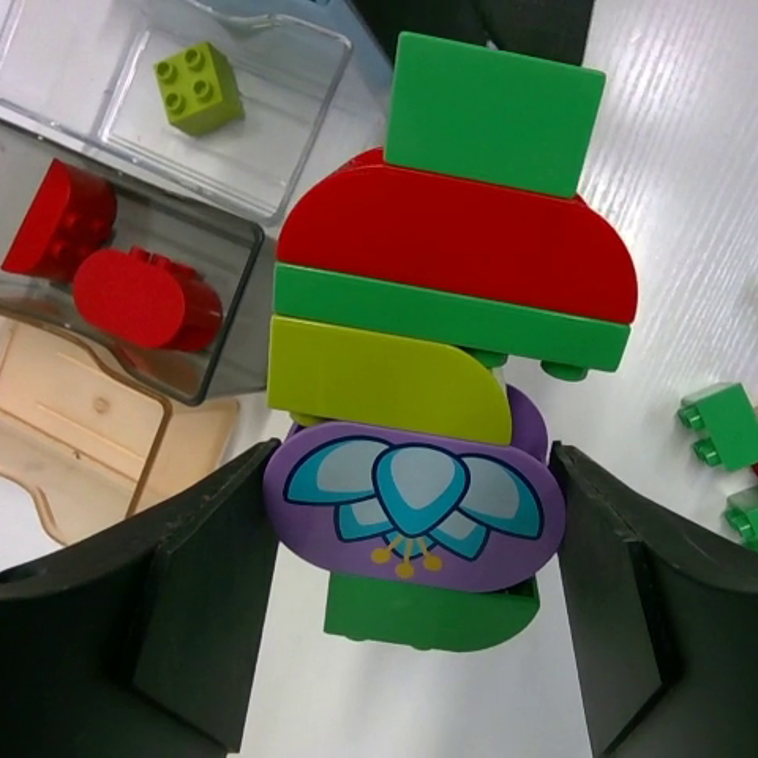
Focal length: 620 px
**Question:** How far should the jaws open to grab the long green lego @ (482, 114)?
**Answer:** about 1.9 cm

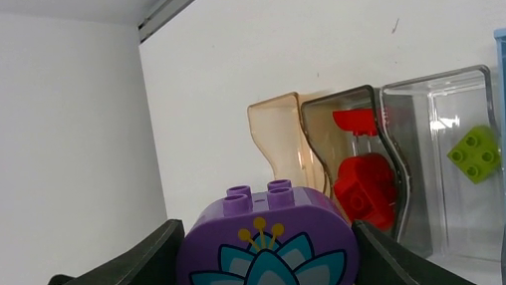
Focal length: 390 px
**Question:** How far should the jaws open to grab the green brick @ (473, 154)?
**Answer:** about 3.4 cm

